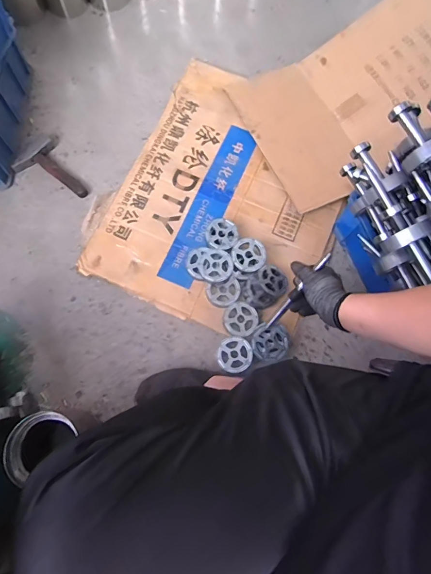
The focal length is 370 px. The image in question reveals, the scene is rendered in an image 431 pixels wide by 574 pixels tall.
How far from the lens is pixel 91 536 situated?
322mm

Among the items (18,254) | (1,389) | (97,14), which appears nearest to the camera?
(1,389)

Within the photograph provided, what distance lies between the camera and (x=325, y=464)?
36.2 cm

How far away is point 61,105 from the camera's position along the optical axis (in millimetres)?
1016

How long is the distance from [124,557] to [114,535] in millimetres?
20

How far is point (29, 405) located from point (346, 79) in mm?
1111

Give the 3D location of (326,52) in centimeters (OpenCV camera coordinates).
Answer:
(31.1, -65.7, 103.3)

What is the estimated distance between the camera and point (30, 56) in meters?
1.069

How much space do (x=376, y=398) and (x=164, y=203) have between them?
26.76 inches

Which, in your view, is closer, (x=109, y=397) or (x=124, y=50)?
(x=109, y=397)

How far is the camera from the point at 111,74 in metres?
1.155

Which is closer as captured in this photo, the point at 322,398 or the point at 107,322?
the point at 322,398

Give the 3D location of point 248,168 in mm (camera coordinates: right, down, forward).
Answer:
(85, -307, 961)

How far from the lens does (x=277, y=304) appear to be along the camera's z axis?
2.766 feet

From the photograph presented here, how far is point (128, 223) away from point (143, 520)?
698 millimetres

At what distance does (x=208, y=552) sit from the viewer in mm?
343

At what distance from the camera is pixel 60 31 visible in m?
1.116

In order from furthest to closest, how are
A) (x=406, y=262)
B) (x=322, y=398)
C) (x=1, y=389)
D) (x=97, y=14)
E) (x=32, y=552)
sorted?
(x=97, y=14) → (x=1, y=389) → (x=406, y=262) → (x=322, y=398) → (x=32, y=552)

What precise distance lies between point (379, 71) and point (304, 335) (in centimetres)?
70.4

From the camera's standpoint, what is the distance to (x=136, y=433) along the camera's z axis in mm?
405

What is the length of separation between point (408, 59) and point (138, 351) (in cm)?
98.4

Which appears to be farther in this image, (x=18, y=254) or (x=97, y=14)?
(x=97, y=14)

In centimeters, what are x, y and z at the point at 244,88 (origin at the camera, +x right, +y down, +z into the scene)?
(8.0, -55.0, 102.3)
